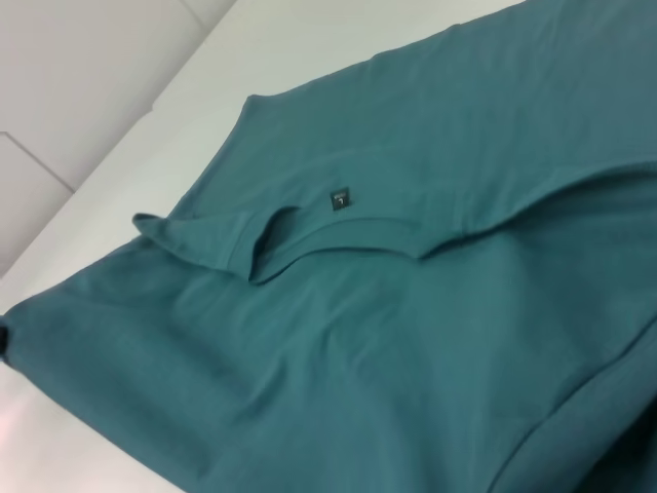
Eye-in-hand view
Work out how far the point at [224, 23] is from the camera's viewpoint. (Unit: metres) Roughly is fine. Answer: Around 1.12 m.
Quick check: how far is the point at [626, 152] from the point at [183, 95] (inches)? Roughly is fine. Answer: Roughly 30 in in a straight line.
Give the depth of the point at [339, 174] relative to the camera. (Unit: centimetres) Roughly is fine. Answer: Its depth is about 49 cm.
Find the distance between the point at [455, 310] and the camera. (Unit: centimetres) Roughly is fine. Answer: The depth is 33 cm.
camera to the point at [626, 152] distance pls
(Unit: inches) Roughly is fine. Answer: 13 in or so.
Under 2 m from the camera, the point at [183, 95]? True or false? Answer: true
